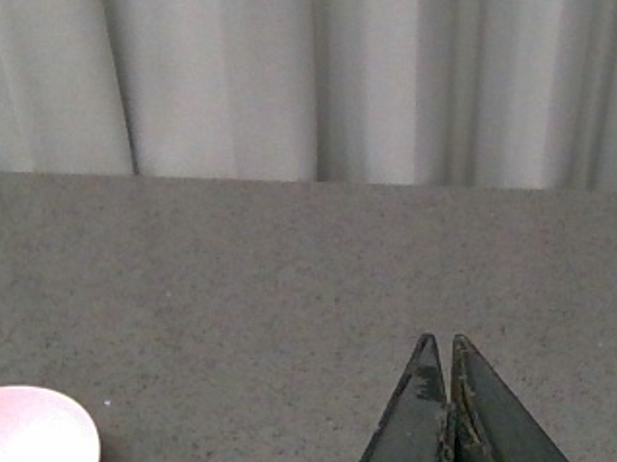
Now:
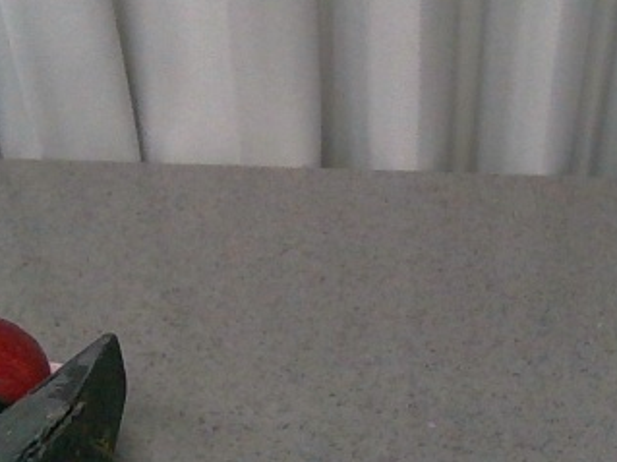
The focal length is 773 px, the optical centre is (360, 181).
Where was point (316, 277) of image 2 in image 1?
[311, 295]
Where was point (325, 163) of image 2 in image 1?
[321, 176]
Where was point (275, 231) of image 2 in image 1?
[270, 246]
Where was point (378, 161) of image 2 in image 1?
[374, 175]
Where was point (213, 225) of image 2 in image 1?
[207, 240]
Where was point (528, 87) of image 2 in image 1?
[527, 100]
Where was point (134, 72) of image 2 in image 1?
[127, 84]
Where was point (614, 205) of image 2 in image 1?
[613, 220]
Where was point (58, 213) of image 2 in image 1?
[50, 228]
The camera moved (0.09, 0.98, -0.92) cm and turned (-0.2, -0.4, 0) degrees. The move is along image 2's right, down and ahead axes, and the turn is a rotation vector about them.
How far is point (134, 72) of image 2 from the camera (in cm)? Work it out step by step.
In image 1: (127, 84)
Lens distortion: small
Without the rotation = (127, 84) rotated by (0.2, 0.4, 0) degrees = (133, 81)
Shift in y = 81 − 72 = 9 px, too small to triangulate
Estimated depth ≈ 71.2 cm
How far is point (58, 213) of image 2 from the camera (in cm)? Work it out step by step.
In image 1: (50, 228)
Lens distortion: small
Without the rotation = (50, 228) rotated by (0.2, 0.4, 0) degrees = (56, 225)
Shift in y = 225 − 213 = 12 px
Pixels from centre = 225 − 181 = 44 px
Depth = (focal length × move down − pixels from centre × move ahead) ÷ shift = (773 × 0.98 − 44 × (-0.92)) ÷ 12 = (757.54 − (-40.48)) ÷ 12 = 798.02 ÷ 12 = 66.5 cm
